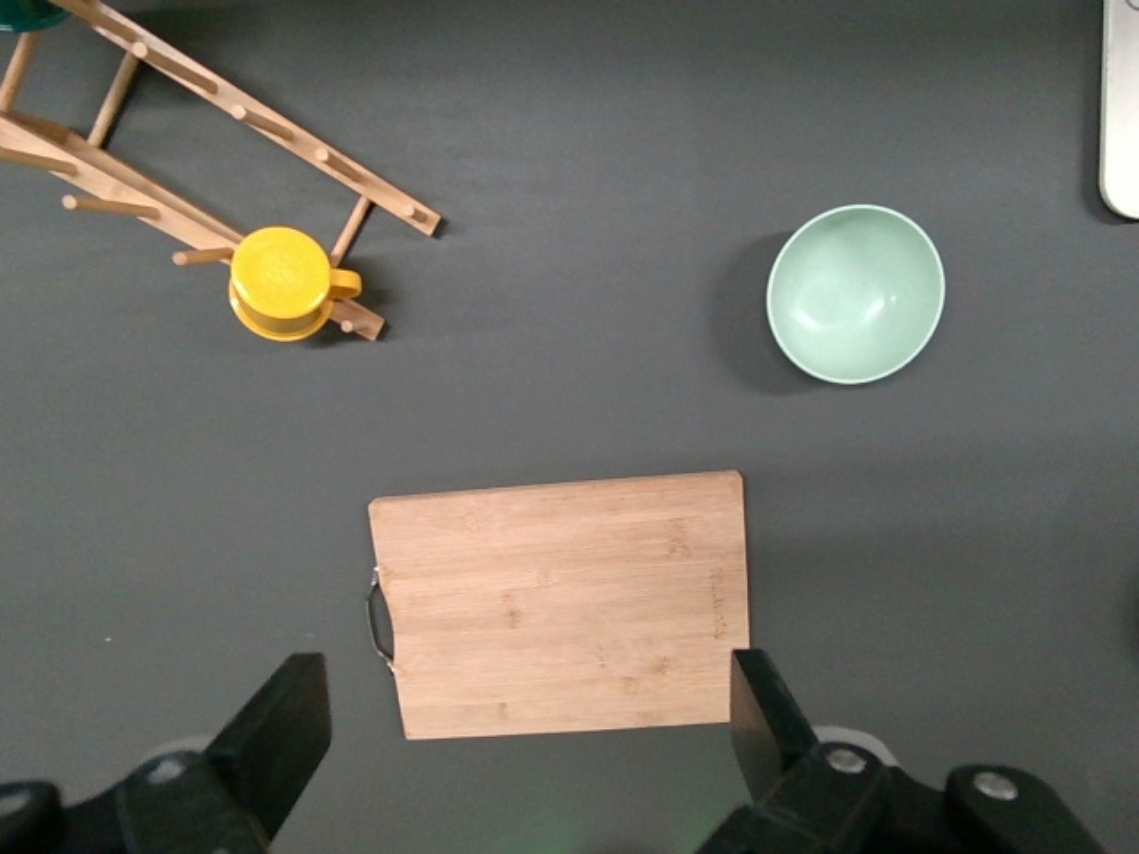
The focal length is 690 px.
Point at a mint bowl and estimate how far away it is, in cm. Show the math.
Position in the image: (855, 294)
Edge pixels: (855, 205), (855, 385)
Size in the image = 385 - 205 = 180 px
Actual size ≈ 13.9 cm
Depth = focal length × actual size / size in the image = 690 × 13.9 / 180 = 53.3 cm
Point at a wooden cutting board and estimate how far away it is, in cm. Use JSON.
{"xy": [561, 607], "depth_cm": 62.6}
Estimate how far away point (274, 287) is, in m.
0.482
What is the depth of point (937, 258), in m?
0.523
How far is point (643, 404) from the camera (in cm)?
60.2
